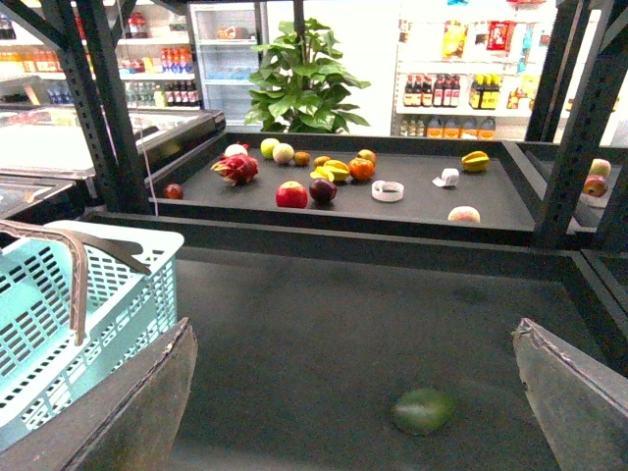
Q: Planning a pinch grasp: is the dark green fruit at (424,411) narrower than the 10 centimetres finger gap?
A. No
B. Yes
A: B
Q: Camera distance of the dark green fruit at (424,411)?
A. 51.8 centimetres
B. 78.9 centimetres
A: A
